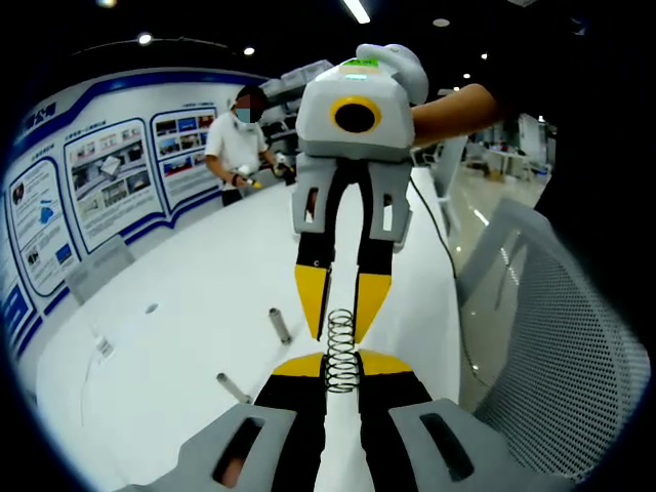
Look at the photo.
Between pixel 497,183 and pixel 196,120, the one that lies farther from the camera is pixel 497,183.
Pixel 203,159 lies at roughly 7 ft from the camera.
Pixel 169,210 sits 6 ft from the camera.
